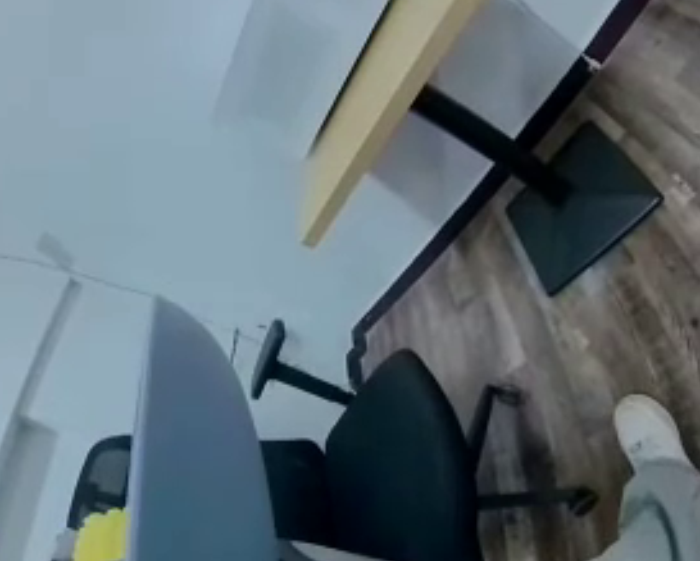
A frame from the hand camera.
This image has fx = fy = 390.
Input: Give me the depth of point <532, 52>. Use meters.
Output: Point <532, 52> sits about 1.085 m away.
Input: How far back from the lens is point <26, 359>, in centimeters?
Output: Depth: 117.2 cm.
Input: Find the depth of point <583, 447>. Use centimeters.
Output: 86.6 cm or so.
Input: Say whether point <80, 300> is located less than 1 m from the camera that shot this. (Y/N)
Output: N.
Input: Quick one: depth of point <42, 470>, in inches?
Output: It's roughly 39.3 in from the lens.
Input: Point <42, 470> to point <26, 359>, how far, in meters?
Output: Just about 0.464 m.
